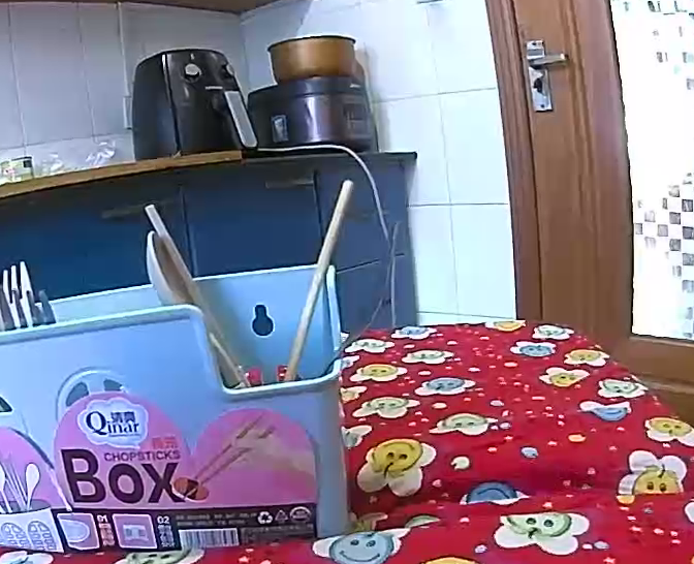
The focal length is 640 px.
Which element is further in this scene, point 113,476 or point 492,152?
point 492,152

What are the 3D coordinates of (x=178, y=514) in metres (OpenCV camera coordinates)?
(-0.072, 0.097, 0.249)

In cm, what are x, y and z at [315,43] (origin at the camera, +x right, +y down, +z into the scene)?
(-6.8, -61.7, 154.6)

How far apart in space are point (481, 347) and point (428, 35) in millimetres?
1298

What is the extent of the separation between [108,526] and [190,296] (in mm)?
110

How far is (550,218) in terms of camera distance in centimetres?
150.5

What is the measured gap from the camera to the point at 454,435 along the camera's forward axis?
33.2cm

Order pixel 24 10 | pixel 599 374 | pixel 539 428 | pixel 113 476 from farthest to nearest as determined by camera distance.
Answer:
pixel 24 10 > pixel 599 374 > pixel 539 428 > pixel 113 476

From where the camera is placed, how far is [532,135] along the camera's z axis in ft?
4.890

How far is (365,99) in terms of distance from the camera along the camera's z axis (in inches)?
63.81

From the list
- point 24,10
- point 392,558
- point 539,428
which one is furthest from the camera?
point 24,10

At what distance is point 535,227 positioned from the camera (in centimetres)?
153.2

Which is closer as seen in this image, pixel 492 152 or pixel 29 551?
pixel 29 551

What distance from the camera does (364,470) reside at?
31.3cm

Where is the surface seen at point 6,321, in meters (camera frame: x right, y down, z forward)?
(-0.174, 0.013, 0.294)

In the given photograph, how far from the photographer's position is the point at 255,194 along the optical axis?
1.229 m

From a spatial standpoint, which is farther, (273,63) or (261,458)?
(273,63)

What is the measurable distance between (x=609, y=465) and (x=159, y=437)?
22.2 cm

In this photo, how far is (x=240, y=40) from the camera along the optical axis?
6.178 feet

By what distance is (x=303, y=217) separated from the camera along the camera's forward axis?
1.347 meters

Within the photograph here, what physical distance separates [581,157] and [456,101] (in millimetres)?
348

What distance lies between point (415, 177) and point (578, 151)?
449 mm

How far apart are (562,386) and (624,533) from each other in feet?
0.600
